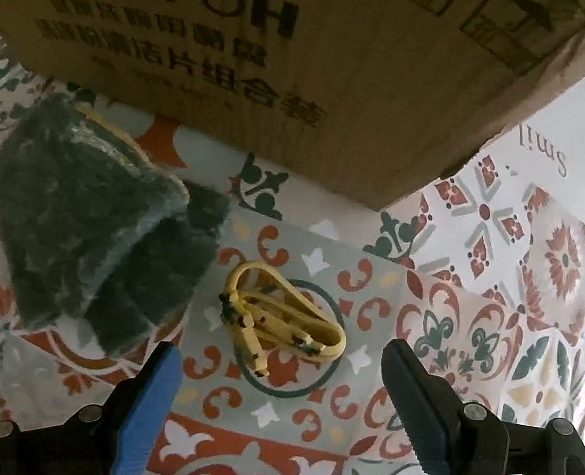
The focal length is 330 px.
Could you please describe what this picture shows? A yellow looped strap lies on a colourful patterned surface, with a dark grey-green cloth to its left, a brown cardboard box above it and the dark fingers of a gripper at the bottom edge.
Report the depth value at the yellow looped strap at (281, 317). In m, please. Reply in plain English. Its depth is about 0.134 m.
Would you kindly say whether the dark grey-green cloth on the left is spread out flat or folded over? The cloth is folded over.
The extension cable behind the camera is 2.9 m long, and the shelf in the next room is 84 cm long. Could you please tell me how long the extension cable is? The extension cable is 2.9 m long.
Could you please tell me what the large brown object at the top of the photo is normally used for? It is a cardboard box, normally used for storing or shipping goods.
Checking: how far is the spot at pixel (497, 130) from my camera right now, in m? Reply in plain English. The camera is 0.073 m from the spot at pixel (497, 130).
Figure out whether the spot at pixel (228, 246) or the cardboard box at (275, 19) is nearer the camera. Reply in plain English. Pretty sure it's the cardboard box at (275, 19).
